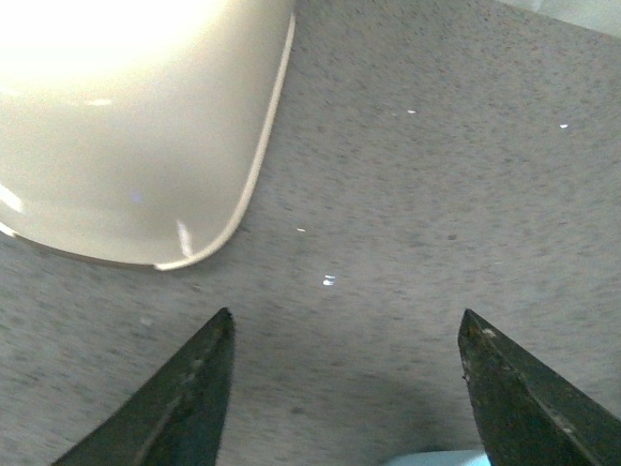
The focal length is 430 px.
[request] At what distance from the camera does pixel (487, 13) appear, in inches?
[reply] Maybe 14.5 inches.
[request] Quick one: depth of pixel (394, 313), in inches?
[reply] I'd estimate 9.9 inches.
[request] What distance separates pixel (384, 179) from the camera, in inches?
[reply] It's 11.1 inches away.
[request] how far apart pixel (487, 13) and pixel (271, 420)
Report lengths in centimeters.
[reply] I get 36.4 centimeters.
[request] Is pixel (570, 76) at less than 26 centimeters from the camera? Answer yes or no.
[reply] no
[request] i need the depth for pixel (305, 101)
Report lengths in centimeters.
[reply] Close to 29.0 centimeters.
